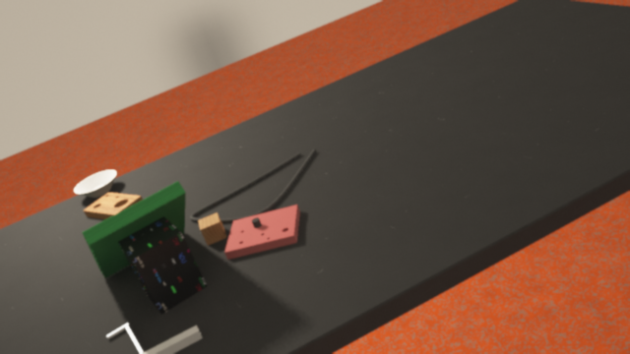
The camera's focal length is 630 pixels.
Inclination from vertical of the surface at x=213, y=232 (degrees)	0
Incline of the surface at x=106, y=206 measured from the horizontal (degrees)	0
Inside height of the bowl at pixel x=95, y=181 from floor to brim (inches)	0.8
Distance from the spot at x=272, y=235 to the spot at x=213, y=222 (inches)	4.1
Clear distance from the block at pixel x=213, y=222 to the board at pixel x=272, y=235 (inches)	0.5
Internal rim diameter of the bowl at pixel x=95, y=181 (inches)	3.2
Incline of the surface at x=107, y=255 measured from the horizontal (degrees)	41
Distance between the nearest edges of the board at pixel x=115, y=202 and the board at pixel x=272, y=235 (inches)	10.6
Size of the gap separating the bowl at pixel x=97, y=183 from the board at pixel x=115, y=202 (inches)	0.8
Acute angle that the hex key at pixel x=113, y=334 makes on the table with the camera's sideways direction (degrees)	58
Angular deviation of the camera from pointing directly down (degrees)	64
